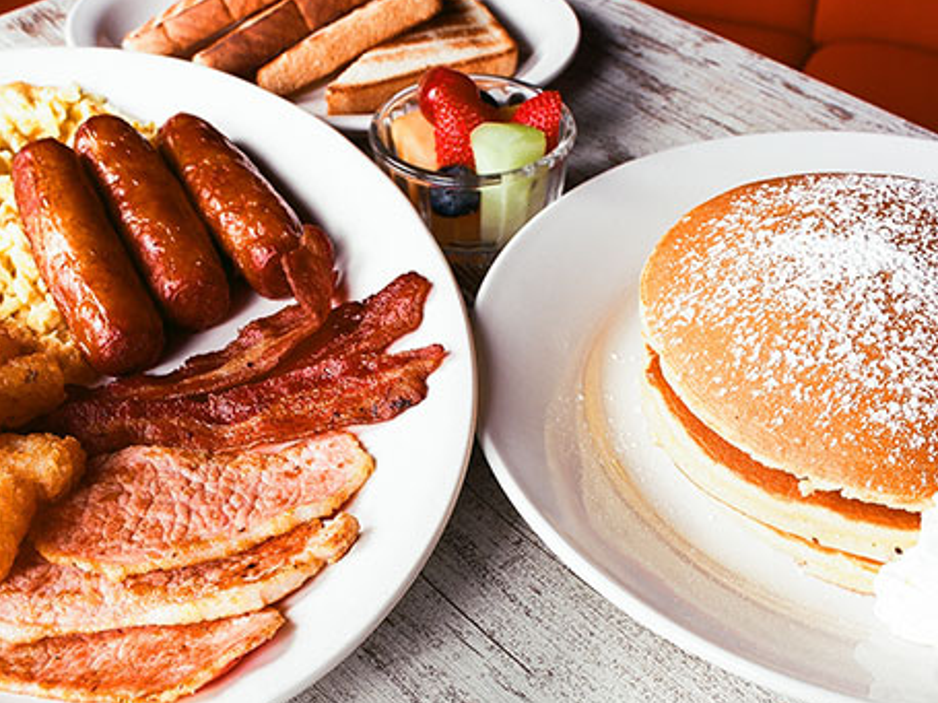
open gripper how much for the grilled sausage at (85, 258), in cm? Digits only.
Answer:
3.1
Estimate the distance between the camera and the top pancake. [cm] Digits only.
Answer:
54.5
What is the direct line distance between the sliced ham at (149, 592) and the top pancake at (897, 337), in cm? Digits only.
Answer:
24.0
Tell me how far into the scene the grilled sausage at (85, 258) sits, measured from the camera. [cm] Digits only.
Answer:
62.3
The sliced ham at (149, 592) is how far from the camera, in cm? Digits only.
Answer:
53.5
